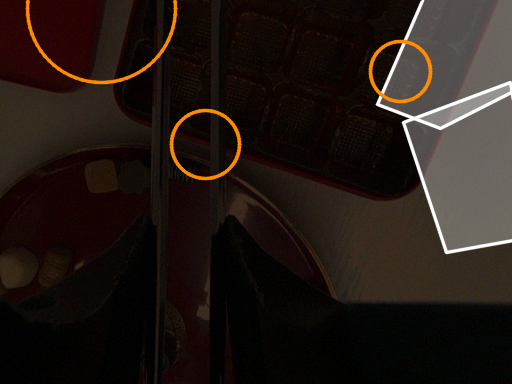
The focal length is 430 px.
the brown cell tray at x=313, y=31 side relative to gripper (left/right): Right.
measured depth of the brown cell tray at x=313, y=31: 0.273 m.
